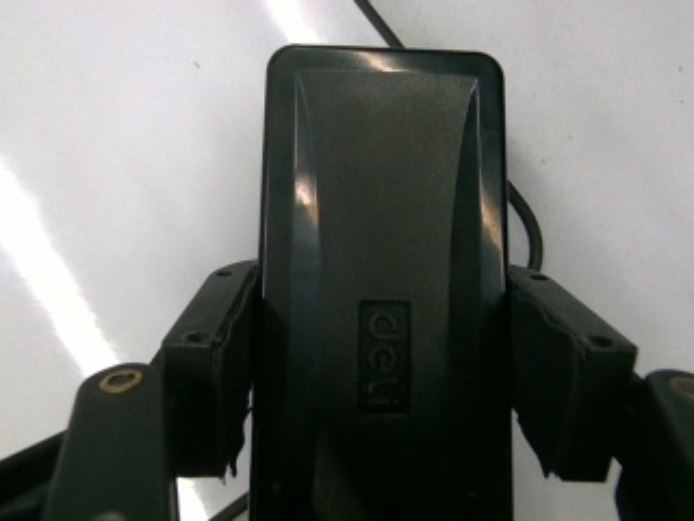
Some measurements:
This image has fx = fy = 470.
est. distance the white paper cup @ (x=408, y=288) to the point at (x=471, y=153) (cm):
white paper cup not found
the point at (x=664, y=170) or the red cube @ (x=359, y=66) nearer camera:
not found
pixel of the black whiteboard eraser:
(x=384, y=283)
